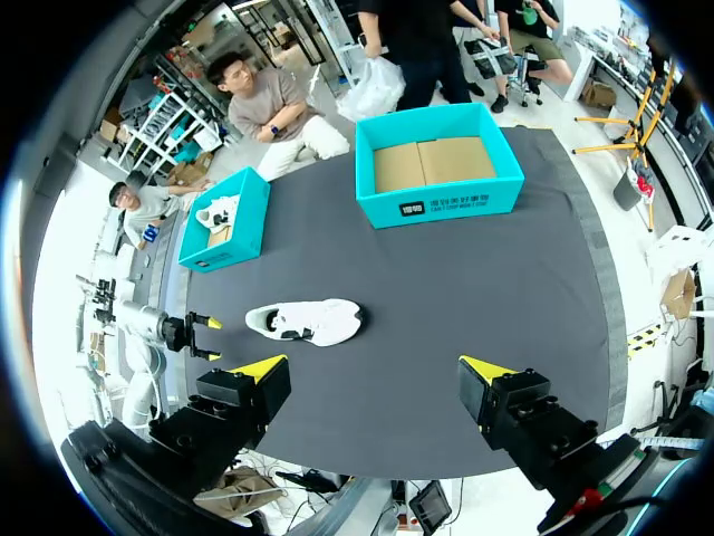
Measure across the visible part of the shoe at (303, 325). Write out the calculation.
Actual size ≈ 9.0 cm
Edges: (302, 301), (305, 339)
Size in pixels = sqrt((305 - 302)^2 + (339 - 301)^2) = 38 px
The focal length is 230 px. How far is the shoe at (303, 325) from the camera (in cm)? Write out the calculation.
Distance = focal length * actual size / size in pixels = 230 * 9.0 / 38 = 54.5 cm
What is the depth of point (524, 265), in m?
0.477
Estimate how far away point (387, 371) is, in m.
0.506
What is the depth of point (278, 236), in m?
0.707
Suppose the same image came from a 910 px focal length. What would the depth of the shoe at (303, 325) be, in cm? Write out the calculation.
Distance = focal length * actual size / size in pixels = 910 * 9.0 / 38 = 215.5 cm
